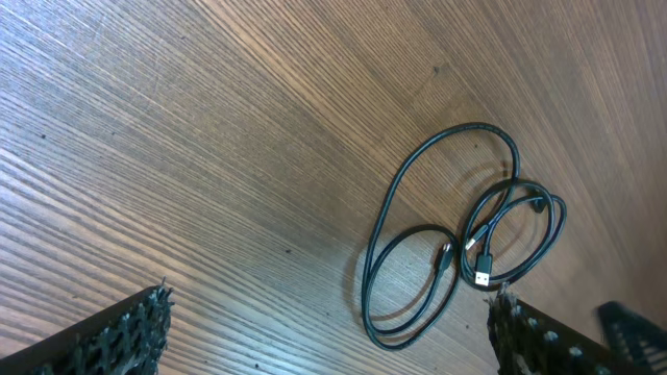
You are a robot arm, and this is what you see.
Q: Check if the spot at x=326, y=225 is closer to camera than the spot at x=650, y=139.
Options: No | Yes
A: Yes
Q: The spot at x=524, y=82 — depth?
Options: 0.302 m | 0.146 m
A: 0.302 m
Q: Compared with the spot at x=324, y=358, is the spot at x=441, y=99 farther from the camera?
Options: No | Yes
A: No
Q: Depth of the spot at x=585, y=89 from the viewer?
Options: 0.211 m | 0.536 m | 0.336 m | 0.132 m
A: 0.336 m
Q: Let me check the distance from the spot at x=441, y=99 to the spot at x=650, y=139.
Options: 0.188 m | 0.604 m | 0.105 m | 0.337 m
A: 0.337 m
